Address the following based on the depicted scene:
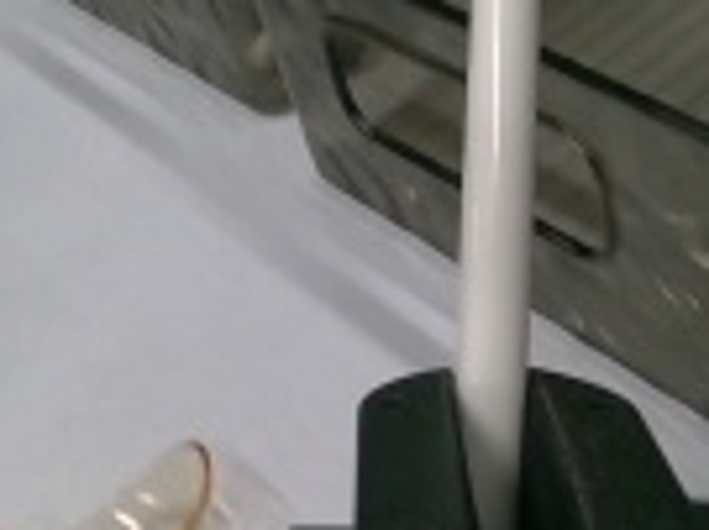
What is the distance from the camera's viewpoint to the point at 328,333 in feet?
0.896

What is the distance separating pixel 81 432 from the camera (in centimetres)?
27.2

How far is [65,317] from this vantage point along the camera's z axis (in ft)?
0.997

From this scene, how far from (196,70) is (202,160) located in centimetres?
4.3

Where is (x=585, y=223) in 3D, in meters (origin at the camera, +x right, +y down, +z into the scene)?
(0.046, -0.008, 0.229)

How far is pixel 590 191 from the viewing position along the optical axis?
0.225 metres

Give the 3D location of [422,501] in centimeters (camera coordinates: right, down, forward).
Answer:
(0.5, 1.7, 8.0)

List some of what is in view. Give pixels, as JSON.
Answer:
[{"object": "chopstick", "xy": [506, 65]}]

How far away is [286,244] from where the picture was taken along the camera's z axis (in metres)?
0.301

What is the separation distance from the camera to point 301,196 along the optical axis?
1.027 feet

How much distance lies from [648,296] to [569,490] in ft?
0.467

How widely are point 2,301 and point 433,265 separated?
0.122 m

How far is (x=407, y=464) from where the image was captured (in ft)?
0.281

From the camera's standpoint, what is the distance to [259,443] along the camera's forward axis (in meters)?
0.254

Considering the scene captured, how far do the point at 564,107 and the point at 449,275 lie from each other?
0.270ft
